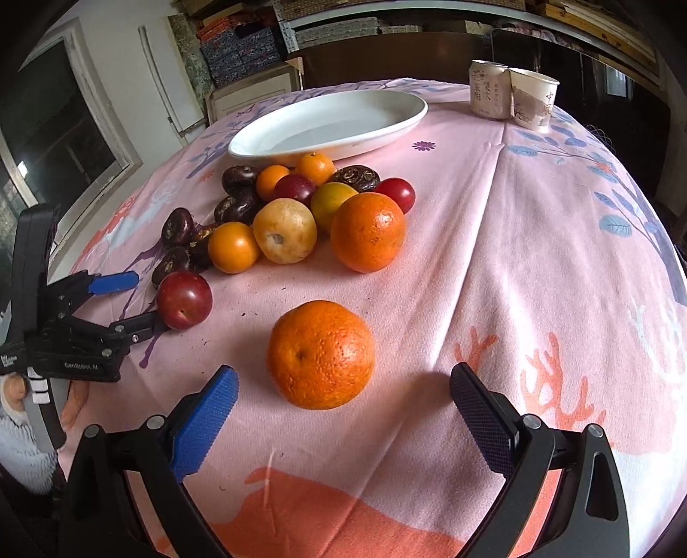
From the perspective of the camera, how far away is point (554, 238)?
14.0 centimetres

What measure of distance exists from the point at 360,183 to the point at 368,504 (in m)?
0.20

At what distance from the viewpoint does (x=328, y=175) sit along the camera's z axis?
0.21 metres

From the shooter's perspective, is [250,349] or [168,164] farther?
[168,164]

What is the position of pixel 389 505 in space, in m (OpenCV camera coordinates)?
(0.018, 0.088, 0.082)

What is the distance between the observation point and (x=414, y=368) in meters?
0.12

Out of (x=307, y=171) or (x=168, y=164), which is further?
(x=168, y=164)

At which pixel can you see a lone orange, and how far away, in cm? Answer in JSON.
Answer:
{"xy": [319, 353], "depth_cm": 9.5}

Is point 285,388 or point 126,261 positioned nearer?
point 285,388

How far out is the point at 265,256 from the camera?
18.9 cm

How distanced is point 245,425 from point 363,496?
0.220 feet

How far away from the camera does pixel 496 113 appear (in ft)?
0.88

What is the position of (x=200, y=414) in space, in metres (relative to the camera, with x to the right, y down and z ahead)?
(-0.051, 0.043, 0.075)

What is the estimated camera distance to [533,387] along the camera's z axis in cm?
9.6

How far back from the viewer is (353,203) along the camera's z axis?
0.448ft

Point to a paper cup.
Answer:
(533, 98)

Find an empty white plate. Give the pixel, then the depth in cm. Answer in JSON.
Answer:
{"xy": [330, 122], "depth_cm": 32.9}

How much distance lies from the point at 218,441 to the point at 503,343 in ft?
0.50

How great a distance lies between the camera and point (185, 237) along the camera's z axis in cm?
20.9

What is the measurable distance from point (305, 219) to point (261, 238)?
3.2 centimetres

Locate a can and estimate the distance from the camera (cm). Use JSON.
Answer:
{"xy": [488, 87], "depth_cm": 24.1}

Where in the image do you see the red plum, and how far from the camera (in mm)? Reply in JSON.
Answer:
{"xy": [183, 298], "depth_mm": 145}
